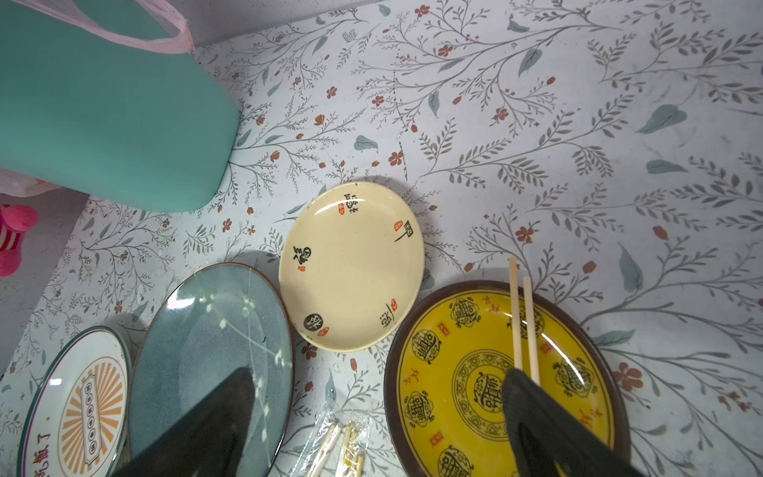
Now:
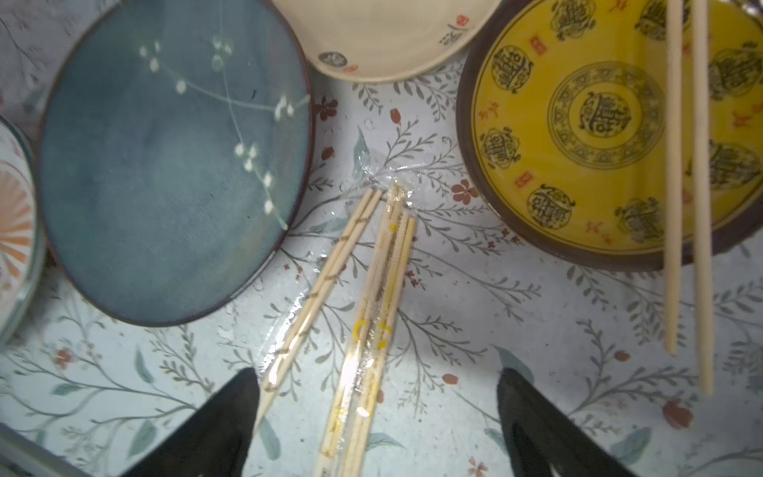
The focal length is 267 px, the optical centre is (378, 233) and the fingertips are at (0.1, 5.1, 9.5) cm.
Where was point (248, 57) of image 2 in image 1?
[263, 313]
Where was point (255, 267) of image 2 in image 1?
out of view
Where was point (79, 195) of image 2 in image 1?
[151, 401]
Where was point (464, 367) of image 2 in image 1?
out of view
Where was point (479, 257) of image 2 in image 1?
out of view
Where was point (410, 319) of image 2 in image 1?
out of view
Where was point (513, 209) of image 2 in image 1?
[425, 468]
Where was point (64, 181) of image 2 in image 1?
[145, 389]
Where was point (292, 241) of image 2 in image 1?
[281, 457]
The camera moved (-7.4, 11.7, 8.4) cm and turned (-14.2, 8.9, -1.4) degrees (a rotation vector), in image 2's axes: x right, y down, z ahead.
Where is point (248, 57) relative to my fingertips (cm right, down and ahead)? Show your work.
In image 1: (263, 313)
Lens distortion: small, but non-square pixels can throw off triangulation
Depth ~ 17.8 cm
Right of the camera ~ -8.7 cm
Down from the camera ~ -11.0 cm
From the fingertips = (right, down, depth) - fingertips = (-8.7, -11.0, 17.8) - (0.1, 5.1, 9.5) = (-8.8, -16.1, 8.3) cm
Would the fingertips close on that exact spot? no
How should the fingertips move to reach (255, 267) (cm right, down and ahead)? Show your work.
In image 1: out of view, so can't triangulate
Depth ~ 15.3 cm
Right of the camera ~ -7.1 cm
Down from the camera ~ 1.8 cm
From the fingertips = (right, down, depth) - fingertips = (-7.1, 1.8, 15.3) - (0.1, 5.1, 9.5) = (-7.2, -3.3, 5.8) cm
Would the fingertips close on that exact spot? no
